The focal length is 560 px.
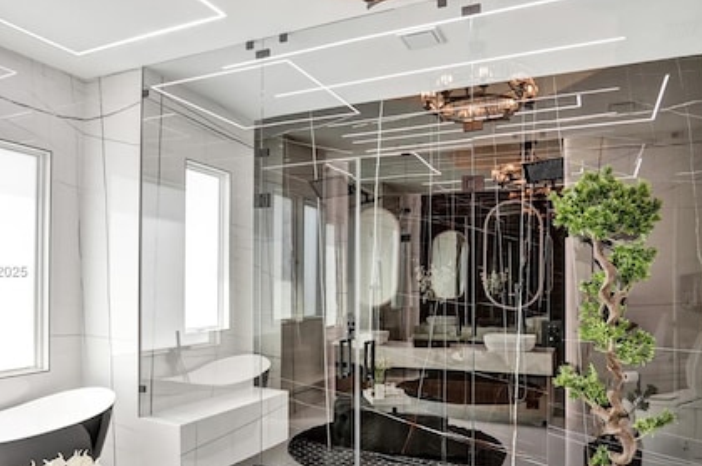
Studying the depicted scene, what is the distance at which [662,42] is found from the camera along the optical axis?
9.61 ft

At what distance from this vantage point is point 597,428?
2.92 m

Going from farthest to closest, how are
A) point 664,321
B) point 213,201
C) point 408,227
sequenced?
1. point 213,201
2. point 408,227
3. point 664,321

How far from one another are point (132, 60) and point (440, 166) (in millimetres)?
2584

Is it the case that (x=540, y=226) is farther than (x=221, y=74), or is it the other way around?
(x=221, y=74)

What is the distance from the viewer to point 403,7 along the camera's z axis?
11.5 ft

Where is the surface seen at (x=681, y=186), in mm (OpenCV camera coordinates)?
(1655, -228, 2839)

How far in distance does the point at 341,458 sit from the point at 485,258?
159cm

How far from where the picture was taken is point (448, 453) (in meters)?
3.24

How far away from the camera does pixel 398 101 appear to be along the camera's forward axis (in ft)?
11.5

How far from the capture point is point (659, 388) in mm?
2827

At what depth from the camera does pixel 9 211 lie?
4.20m

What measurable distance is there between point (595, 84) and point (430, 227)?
3.79 feet

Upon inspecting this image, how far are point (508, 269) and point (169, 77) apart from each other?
302 centimetres

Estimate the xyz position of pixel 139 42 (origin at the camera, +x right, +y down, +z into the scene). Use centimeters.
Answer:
(-148, -132, 402)

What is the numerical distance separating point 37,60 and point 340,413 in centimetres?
347

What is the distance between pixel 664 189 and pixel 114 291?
3878mm

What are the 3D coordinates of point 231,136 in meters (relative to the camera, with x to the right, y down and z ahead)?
(-0.86, -0.69, 4.07)

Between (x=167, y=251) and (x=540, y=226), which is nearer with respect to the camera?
(x=540, y=226)

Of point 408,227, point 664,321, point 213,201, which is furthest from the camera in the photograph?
point 213,201

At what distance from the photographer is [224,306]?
401 cm

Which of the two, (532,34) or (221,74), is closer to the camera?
(532,34)

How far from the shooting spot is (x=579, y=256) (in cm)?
301
